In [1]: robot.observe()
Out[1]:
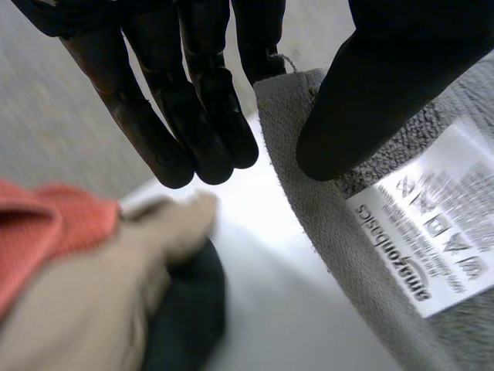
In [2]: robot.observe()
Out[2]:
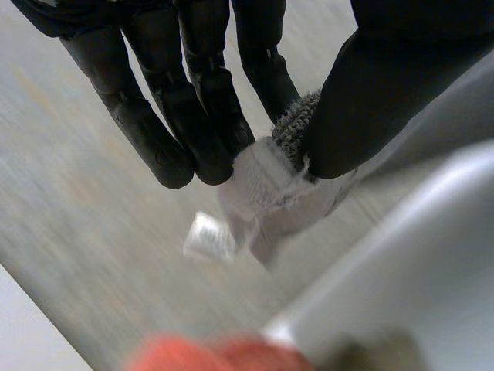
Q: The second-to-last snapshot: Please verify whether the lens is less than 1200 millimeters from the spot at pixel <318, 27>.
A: Yes.
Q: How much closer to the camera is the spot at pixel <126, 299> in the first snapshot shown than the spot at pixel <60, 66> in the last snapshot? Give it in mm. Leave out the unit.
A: 400
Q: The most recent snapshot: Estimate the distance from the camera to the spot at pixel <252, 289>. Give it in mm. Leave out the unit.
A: 571
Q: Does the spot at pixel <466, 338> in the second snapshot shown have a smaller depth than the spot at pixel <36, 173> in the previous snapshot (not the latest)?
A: Yes.
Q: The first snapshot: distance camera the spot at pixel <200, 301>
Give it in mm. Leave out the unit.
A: 204
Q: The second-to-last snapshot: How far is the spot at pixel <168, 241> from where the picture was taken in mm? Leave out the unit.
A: 229
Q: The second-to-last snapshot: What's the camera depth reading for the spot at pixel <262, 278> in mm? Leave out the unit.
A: 237
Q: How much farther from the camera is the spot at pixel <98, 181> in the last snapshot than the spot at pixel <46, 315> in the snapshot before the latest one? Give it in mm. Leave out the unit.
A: 401
